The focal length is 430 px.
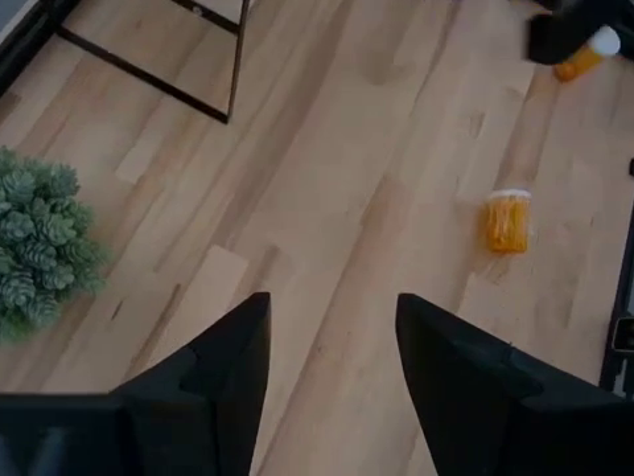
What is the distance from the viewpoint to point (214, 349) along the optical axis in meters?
0.073

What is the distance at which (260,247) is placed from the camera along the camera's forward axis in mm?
442

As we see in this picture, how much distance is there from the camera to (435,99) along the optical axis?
0.551 meters

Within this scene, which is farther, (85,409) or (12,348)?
(12,348)

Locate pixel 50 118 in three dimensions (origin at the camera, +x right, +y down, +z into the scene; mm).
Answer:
(-266, -120, 416)

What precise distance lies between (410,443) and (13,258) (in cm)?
39.0

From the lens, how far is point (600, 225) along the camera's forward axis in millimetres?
574

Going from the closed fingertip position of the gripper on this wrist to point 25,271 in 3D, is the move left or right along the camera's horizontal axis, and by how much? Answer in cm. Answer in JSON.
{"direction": "left", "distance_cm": 19.9}

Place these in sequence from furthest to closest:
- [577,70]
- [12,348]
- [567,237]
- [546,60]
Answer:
[577,70]
[567,237]
[12,348]
[546,60]

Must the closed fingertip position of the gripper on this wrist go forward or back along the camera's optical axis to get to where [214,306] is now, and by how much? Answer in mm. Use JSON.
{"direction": "forward", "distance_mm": 305}

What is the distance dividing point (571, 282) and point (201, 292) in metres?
0.446

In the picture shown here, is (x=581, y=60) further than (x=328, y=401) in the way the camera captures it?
Yes

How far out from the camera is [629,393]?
1.624ft

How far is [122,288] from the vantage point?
39.6 centimetres

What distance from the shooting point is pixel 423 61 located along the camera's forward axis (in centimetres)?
56.1

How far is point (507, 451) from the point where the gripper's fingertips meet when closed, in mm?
53

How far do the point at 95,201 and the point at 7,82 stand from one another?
14.6 centimetres

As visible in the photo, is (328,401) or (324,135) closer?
(328,401)

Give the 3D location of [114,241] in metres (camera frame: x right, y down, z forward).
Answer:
(-0.195, 0.003, 0.404)

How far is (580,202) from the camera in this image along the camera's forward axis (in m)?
0.574

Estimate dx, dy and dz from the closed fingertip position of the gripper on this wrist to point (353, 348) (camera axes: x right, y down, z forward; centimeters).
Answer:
(3.1, 9.4, 33.4)

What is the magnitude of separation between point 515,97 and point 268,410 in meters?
0.510

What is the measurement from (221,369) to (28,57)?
0.491 m

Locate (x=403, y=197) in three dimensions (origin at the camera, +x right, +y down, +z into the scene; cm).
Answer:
(10.0, -4.7, 50.3)

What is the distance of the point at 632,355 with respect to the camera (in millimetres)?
493

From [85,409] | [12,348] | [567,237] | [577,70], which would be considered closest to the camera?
[85,409]

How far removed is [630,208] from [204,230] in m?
0.568
